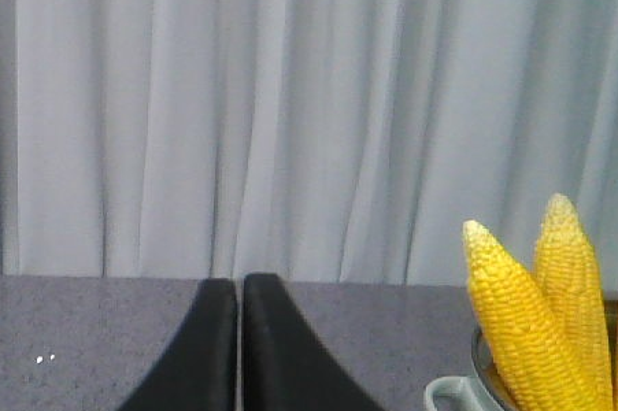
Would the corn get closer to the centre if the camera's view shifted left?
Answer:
no
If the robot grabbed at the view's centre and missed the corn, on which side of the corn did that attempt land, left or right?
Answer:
left
